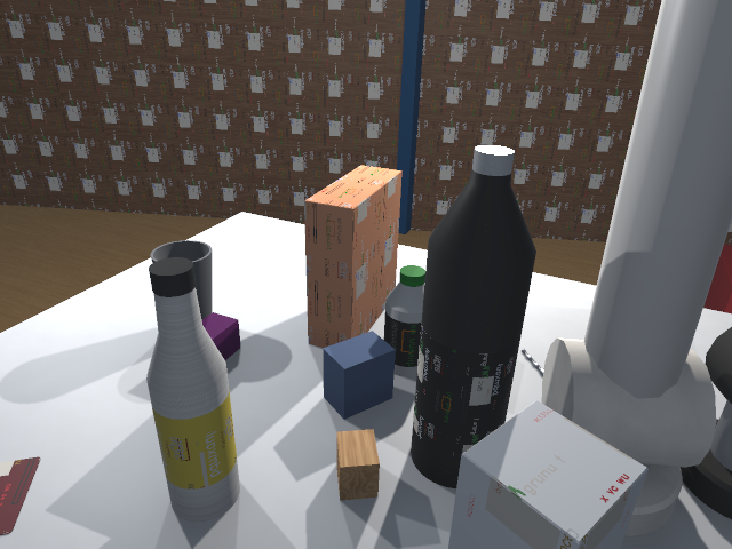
Query: Quick one: the block at (x=357, y=464) or point (x=231, y=389), which is farther out from the camera?
a: the block at (x=357, y=464) b: point (x=231, y=389)
Result: b
Query: Quick one: the bottle at (x=190, y=399) or point (x=539, y=356), which is farther out from the camera?
a: point (x=539, y=356) b: the bottle at (x=190, y=399)
Result: a
Query: Quick one: point (x=212, y=374) or point (x=442, y=483), which is farther out from the camera?
a: point (x=442, y=483) b: point (x=212, y=374)
Result: a
Query: Quick one: point (x=390, y=251) or point (x=686, y=225), which is farther out from the camera?
a: point (x=390, y=251) b: point (x=686, y=225)
Result: a
